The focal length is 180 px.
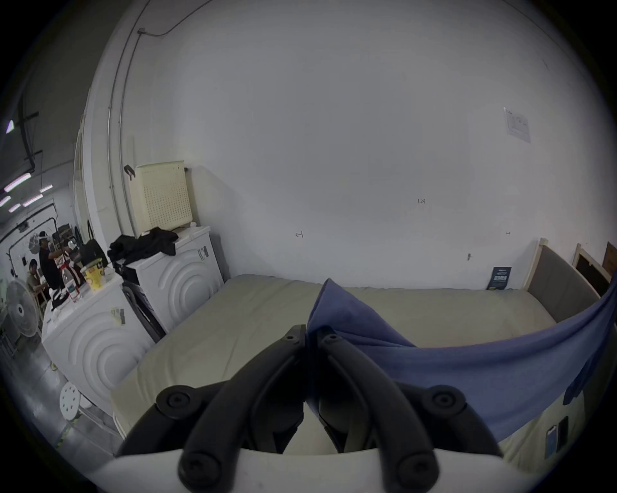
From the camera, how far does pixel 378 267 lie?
96.1 centimetres

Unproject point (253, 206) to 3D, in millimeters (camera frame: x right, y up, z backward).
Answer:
(-339, 246, -1062)

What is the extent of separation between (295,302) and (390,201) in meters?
0.681

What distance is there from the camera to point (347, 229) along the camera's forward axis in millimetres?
937

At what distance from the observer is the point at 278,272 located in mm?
1193

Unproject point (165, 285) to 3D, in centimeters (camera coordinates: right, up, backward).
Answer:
(-76.2, -20.5, -76.9)

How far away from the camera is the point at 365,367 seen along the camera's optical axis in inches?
2.49

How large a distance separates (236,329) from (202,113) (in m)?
1.361

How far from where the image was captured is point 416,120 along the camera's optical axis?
2.021 ft

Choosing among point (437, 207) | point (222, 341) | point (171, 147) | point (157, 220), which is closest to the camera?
point (222, 341)

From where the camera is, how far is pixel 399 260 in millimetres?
908

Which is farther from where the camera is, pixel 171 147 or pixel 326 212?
pixel 171 147

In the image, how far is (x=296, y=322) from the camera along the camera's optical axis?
754 millimetres

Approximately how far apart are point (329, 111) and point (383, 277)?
92.3 centimetres

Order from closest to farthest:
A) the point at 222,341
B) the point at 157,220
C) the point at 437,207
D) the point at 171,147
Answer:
the point at 222,341, the point at 437,207, the point at 157,220, the point at 171,147

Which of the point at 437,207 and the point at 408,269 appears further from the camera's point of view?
the point at 408,269

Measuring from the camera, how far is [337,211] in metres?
0.918

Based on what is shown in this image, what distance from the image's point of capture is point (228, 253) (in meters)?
1.283

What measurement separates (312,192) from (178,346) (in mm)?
989

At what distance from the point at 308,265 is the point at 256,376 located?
104.1cm

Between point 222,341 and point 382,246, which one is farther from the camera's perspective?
point 382,246

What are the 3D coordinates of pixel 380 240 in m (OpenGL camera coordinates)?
(0.370, 0.033, -0.904)

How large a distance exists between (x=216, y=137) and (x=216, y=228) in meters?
0.642
